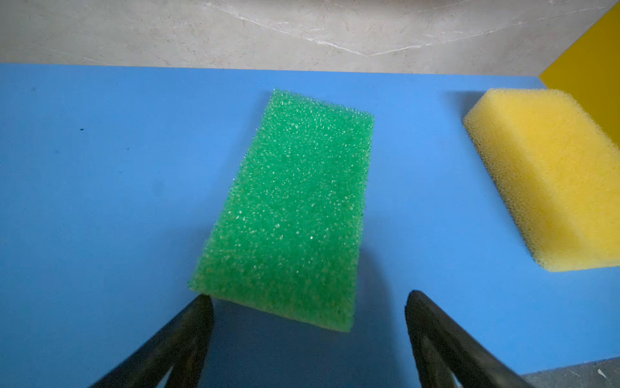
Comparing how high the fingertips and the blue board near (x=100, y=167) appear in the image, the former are lower.
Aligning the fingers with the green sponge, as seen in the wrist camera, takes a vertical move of 3.0 centimetres up.
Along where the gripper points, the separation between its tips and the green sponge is 2.9 centimetres.
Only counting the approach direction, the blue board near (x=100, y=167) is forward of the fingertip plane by 5.2 centimetres.
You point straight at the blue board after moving 11.9 centimetres left and 4.1 centimetres up.
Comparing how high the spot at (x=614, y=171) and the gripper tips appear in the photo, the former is higher.
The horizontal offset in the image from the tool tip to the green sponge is 0.9 centimetres left.
